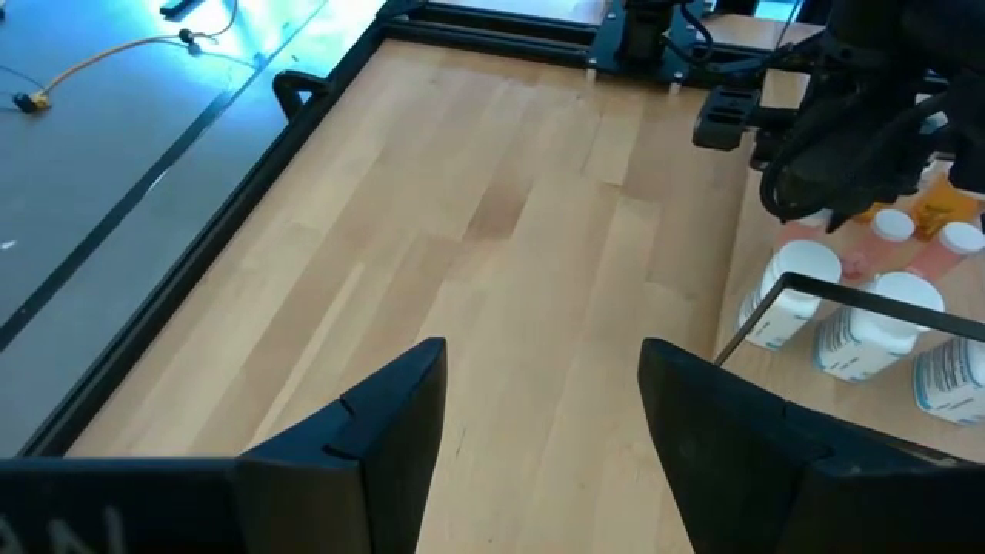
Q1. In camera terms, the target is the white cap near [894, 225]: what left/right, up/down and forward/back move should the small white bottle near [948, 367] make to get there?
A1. 0.6 cm to the left; 10.0 cm up; 3.8 cm forward.

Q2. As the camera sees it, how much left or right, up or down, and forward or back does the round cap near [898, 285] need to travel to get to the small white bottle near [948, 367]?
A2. 4.6 cm to the right; 5.5 cm down; 1.4 cm forward.

